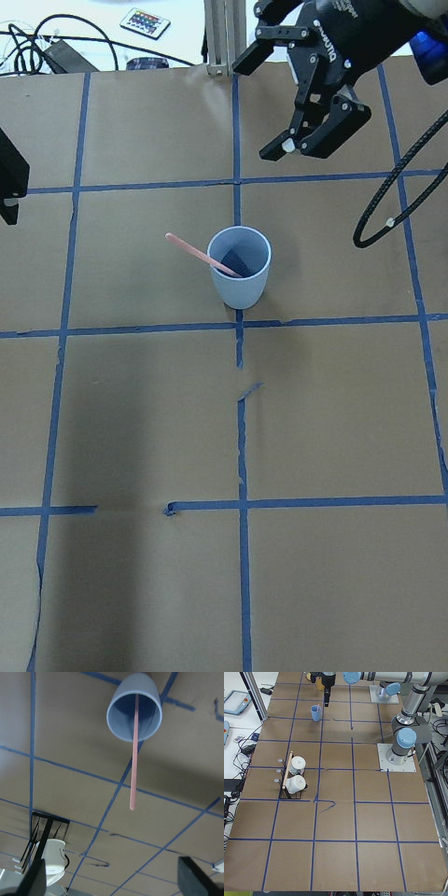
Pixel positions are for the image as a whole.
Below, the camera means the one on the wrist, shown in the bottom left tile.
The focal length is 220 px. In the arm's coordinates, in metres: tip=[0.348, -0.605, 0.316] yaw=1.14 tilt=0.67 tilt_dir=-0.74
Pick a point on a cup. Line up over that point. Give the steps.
Cup: pixel (135, 712)
Where the gripper would land: (137, 715)
Gap right in the image ≈ -0.004 m
Gap up in the image ≈ 0.001 m
Image right, in the arm's axes = (cos(yaw), sin(yaw)) = (cos(1.14), sin(1.14)) = (0.418, 0.909)
Image up, in the arm's axes = (-sin(yaw), cos(yaw)) = (-0.909, 0.418)
Move = gap right * image right + gap up * image up = -0.004 * (0.418, 0.909) + 0.001 * (-0.909, 0.418) = (-0.003, -0.003) m
Goal = tip + move = (0.348, -0.605) + (-0.003, -0.003) = (0.345, -0.608) m
Length of the move = sqrt((-0.003)^2 + (-0.003)^2) = 0.004 m
Lined up before moving (within 0.02 m)? 0.004 < 0.02, so yes
